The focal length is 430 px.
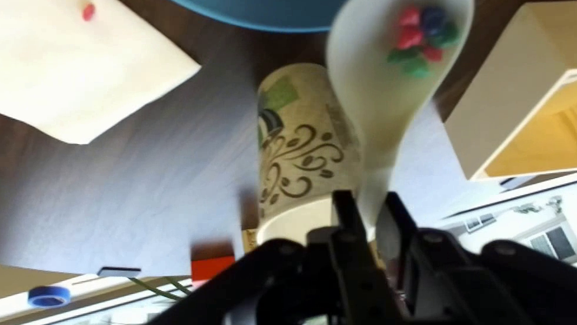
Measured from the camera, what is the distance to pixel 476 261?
119 mm

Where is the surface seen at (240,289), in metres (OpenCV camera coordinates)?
(-0.012, 0.030, 0.102)

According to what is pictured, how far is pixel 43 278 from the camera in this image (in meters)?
1.073

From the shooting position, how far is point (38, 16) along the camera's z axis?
232 mm

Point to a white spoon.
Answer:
(376, 95)

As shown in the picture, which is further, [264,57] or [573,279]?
[264,57]

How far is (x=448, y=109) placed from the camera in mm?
401

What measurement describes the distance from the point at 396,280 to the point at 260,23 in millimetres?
111

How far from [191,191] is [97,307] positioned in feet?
3.120

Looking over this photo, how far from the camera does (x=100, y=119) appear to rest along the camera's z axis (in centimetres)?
31.3

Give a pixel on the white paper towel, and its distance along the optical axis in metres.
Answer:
(36, 59), 0.259 metres

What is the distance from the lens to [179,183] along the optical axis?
412mm

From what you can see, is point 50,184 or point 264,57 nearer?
point 264,57

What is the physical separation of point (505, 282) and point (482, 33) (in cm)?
25.5

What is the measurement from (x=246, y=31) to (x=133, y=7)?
0.218 ft

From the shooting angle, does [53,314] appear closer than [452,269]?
No

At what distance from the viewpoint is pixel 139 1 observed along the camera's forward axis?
24.0cm

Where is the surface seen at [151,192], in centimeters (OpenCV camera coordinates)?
(-13.3, 3.0, 41.7)

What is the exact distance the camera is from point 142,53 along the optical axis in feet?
0.883
